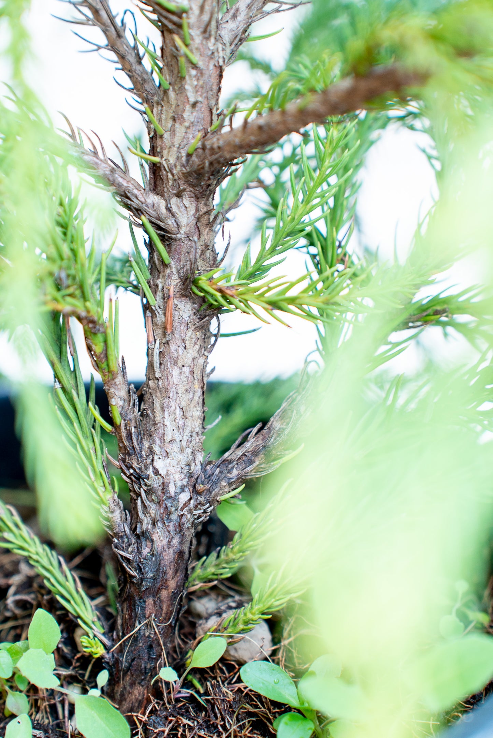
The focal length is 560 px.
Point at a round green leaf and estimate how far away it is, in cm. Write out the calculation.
Location: (333, 696)
Opposite edges: (298, 685), (365, 708)
Apparent size = √((365 - 298)² + (708 - 685)²) = 71 px
Actual size ≈ 1.8 cm
Distance from the camera = focal length · actual size / apparent size = 560 · 1.8 / 71 = 14.2 cm
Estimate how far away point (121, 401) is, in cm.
15.5
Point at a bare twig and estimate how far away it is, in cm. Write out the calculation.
Location: (256, 450)
Opposite edges: (201, 499), (310, 388)
Apparent size = √((310 - 201)² + (499 - 388)²) = 156 px
Actual size ≈ 4.7 cm
Distance from the camera = focal length · actual size / apparent size = 560 · 4.7 / 156 = 16.9 cm
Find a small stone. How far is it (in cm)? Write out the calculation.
Location: (246, 643)
Opposite edges: (198, 622), (270, 651)
Apparent size = √((270 - 198)² + (651 - 622)²) = 78 px
Actual size ≈ 2.7 cm
Distance from the camera = focal length · actual size / apparent size = 560 · 2.7 / 78 = 19.4 cm
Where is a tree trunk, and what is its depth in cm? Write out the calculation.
Location: (170, 394)
Opposite edges: (139, 709), (191, 12)
Apparent size = √((191 - 139)² + (709 - 12)²) = 699 px
Actual size ≈ 20.9 cm
Distance from the camera = focal length · actual size / apparent size = 560 · 20.9 / 699 = 16.7 cm
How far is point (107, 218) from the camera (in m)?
0.133
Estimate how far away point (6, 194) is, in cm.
11.9
